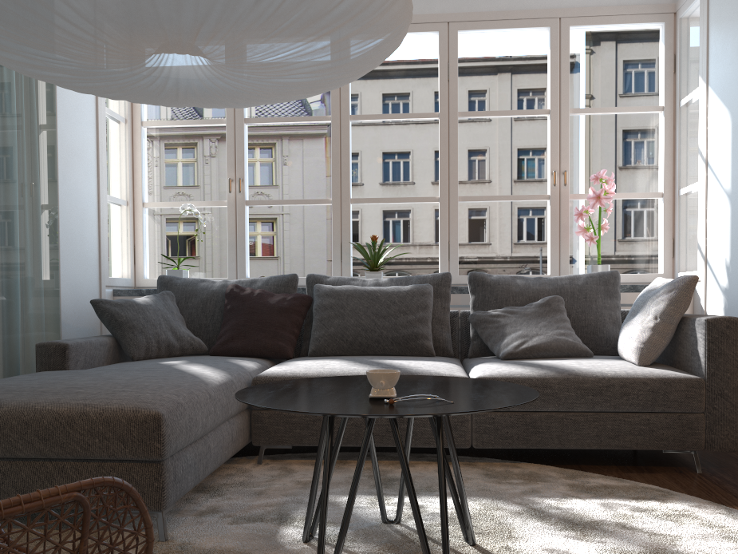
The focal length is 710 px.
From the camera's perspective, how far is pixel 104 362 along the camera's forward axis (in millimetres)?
3399

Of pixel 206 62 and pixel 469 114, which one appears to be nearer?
pixel 206 62

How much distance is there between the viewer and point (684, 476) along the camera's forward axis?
112 inches

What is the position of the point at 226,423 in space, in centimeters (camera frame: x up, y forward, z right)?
(-58, 276, -56)

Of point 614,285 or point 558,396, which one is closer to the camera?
point 558,396

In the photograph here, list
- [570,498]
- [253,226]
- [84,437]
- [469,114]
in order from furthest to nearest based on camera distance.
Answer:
1. [253,226]
2. [469,114]
3. [570,498]
4. [84,437]

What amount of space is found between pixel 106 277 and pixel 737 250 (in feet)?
11.4

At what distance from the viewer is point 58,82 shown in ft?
7.92

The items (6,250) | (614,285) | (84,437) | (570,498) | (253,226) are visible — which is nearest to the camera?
(84,437)

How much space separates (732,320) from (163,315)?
8.86ft

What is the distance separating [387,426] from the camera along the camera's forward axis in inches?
117

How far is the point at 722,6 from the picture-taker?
148 inches

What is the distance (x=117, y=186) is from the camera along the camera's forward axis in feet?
118

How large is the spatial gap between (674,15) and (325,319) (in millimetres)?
2884

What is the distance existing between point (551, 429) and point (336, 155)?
2392 millimetres

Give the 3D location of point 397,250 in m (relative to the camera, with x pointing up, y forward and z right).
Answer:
(2.24, 60.16, 2.43)

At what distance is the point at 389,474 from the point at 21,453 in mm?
1392

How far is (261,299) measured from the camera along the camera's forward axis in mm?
3821

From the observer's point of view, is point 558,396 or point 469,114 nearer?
point 558,396

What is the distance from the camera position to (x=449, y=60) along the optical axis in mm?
4544

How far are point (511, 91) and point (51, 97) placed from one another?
56661 millimetres

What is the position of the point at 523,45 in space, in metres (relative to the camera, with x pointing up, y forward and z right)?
(8.65, 27.16, 5.81)

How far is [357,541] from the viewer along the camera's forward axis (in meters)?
2.05
